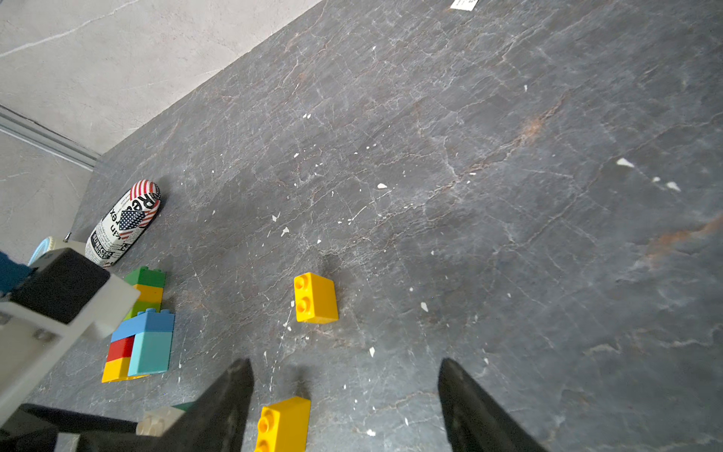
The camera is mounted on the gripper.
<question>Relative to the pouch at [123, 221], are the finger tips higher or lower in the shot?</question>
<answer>lower</answer>
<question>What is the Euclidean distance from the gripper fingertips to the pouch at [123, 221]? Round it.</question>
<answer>approx. 17 in</answer>
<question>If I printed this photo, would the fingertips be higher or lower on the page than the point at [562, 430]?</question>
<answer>higher</answer>
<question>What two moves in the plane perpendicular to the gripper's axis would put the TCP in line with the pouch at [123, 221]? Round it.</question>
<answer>left: 13 in; down: 3 in</answer>
